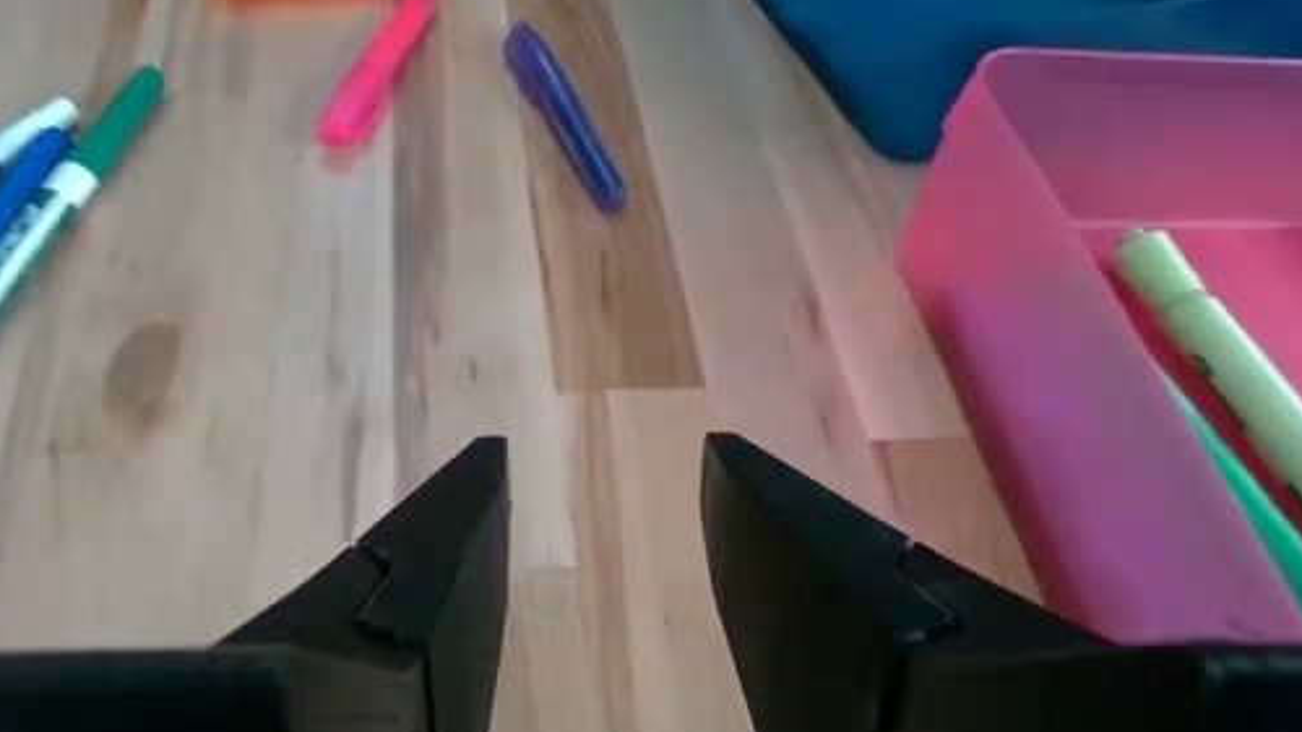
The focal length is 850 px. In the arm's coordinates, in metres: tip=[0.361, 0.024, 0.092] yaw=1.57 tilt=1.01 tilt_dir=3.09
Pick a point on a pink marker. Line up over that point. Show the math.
Pink marker: pixel (352, 113)
Spot straight below the gripper: (544, 678)
Gap right in the image ≈ -0.064 m
Gap up in the image ≈ 0.169 m
Image right, in the arm's axes = (cos(yaw), sin(yaw)) = (cos(1.57), sin(1.57)) = (0.001, 1.000)
Image up, in the arm's axes = (-sin(yaw), cos(yaw)) = (-1.000, 0.001)
Move = gap right × image right + gap up × image up = -0.064 × (0.001, 1.000) + 0.169 × (-1.000, 0.001) = (-0.169, -0.064) m
Target = tip + move = (0.361, 0.024) + (-0.169, -0.064) = (0.192, -0.040) m
Distance to move = √((-0.169)² + (-0.064)²) = 0.181 m
Lined up before the move (within 0.02 m)? 0.181 ≥ 0.02, so no
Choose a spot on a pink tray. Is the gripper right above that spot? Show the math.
Pink tray: pixel (1105, 141)
Spot straight below the gripper: (544, 678)
Gap right in the image ≈ 0.177 m
Gap up in the image ≈ 0.158 m
Image right, in the arm's axes = (cos(yaw), sin(yaw)) = (cos(1.57), sin(1.57)) = (0.001, 1.000)
Image up, in the arm's axes = (-sin(yaw), cos(yaw)) = (-1.000, 0.001)
Move = gap right × image right + gap up × image up = 0.177 × (0.001, 1.000) + 0.158 × (-1.000, 0.001) = (-0.158, 0.177) m
Target = tip + move = (0.361, 0.024) + (-0.158, 0.177) = (0.203, 0.201) m
Distance to move = √((-0.158)² + 0.177²) = 0.237 m
Lined up (within 0.02 m)? 0.237 ≥ 0.02, so no
